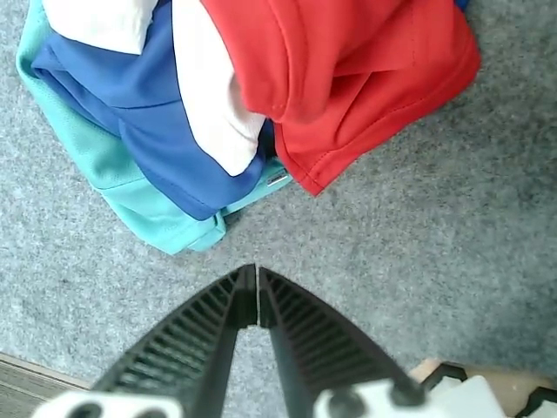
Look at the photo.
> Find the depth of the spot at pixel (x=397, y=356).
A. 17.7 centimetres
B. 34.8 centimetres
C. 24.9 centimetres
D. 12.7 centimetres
C. 24.9 centimetres
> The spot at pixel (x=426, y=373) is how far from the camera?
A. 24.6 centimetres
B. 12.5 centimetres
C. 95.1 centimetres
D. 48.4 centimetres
A. 24.6 centimetres
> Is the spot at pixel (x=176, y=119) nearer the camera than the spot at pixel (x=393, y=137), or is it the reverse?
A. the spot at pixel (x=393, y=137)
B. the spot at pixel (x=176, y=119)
B. the spot at pixel (x=176, y=119)
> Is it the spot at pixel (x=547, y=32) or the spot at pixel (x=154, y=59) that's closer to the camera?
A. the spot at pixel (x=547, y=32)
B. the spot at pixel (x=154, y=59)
B. the spot at pixel (x=154, y=59)
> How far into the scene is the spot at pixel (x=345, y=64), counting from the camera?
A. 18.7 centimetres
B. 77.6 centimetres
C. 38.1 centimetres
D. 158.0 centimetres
A. 18.7 centimetres
